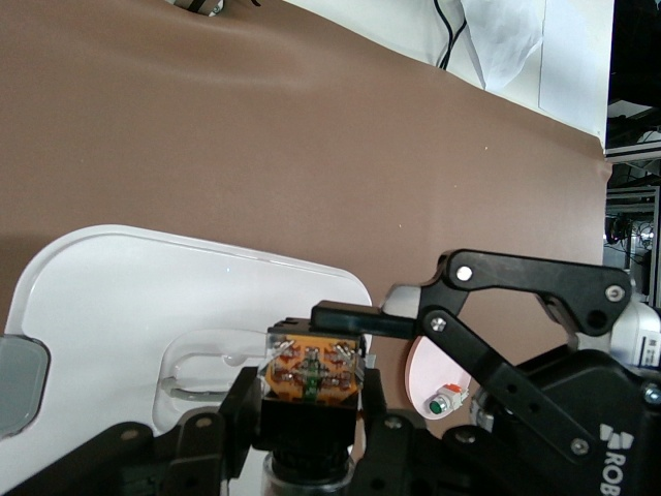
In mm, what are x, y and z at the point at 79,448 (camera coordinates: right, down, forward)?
(-66, 51, 103)

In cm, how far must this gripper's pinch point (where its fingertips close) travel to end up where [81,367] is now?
20.8

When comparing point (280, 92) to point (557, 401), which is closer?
point (557, 401)

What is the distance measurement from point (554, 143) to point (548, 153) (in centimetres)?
3.6

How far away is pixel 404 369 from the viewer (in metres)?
0.696

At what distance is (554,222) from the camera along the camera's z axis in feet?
3.225

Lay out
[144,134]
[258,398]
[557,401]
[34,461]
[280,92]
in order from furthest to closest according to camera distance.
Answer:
1. [280,92]
2. [144,134]
3. [34,461]
4. [258,398]
5. [557,401]

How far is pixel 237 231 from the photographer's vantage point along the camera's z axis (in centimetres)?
50.8

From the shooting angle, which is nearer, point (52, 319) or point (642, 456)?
point (642, 456)

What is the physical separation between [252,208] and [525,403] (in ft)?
1.448

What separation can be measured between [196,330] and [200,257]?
6.0cm

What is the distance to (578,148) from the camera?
1.045m

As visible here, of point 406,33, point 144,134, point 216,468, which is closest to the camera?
point 216,468

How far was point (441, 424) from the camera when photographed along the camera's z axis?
0.760 meters

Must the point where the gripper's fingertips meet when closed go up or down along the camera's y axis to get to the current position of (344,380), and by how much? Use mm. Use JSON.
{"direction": "up", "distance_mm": 20}

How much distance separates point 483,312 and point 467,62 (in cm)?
49.8

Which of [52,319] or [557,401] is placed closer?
[557,401]

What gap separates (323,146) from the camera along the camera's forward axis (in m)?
0.580

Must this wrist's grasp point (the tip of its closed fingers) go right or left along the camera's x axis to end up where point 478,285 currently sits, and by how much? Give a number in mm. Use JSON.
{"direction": "right", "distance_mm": 63}

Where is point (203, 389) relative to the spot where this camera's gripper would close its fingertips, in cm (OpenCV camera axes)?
(-9.9, 5.3, 17.2)

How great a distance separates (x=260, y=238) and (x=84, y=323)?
0.268 m

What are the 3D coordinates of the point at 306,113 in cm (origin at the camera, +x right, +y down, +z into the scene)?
(-3.9, -19.6, 56.2)

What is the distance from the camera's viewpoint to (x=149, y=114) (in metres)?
0.443

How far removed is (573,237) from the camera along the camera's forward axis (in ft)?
3.441

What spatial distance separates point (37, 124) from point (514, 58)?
35.13 inches

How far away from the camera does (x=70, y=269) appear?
0.277 m

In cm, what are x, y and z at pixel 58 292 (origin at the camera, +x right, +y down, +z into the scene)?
(-19.0, 2.8, 27.3)
